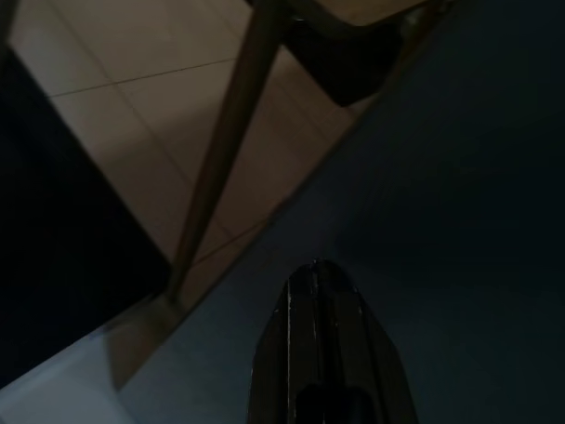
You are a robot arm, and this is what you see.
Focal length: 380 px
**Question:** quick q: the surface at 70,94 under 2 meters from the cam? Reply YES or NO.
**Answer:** YES

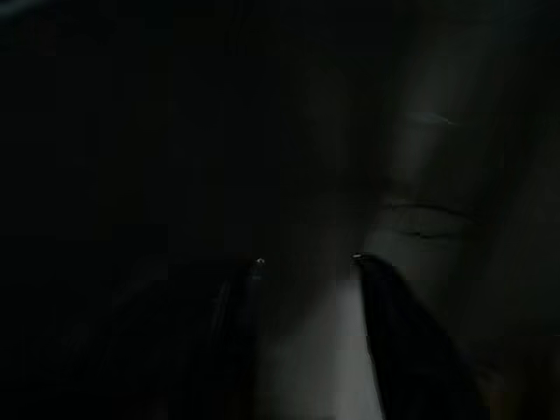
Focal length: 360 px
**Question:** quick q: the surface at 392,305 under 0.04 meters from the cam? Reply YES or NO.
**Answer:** NO

